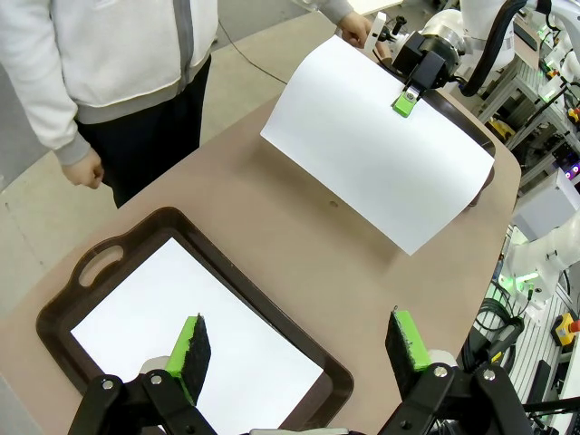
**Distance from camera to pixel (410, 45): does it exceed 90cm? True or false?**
false

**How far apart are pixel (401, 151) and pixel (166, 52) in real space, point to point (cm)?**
42.5cm

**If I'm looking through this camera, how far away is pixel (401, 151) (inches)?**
15.9in

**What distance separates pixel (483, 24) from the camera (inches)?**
15.9in

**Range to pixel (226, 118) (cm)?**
175.8cm

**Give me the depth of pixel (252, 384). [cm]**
41.0cm

